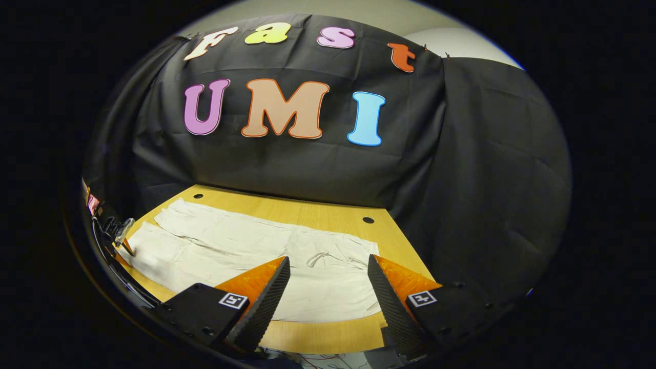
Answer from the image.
Operator: Of the spot at pixel x=359, y=163 and the spot at pixel x=240, y=246, is the latter farther from the camera? Return JSON.
Robot: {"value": false}
Operator: From where this photo was taken, how far away is the spot at pixel x=358, y=66? Answer in cm. Return JSON.
Robot: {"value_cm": 50.4}
Operator: What's the camera's distance to the spot at pixel x=251, y=209? Answer in cm. Return JSON.
Robot: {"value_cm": 61.8}
Operator: depth from camera for the spot at pixel x=364, y=157
Answer in cm. Return JSON.
Robot: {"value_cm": 69.0}
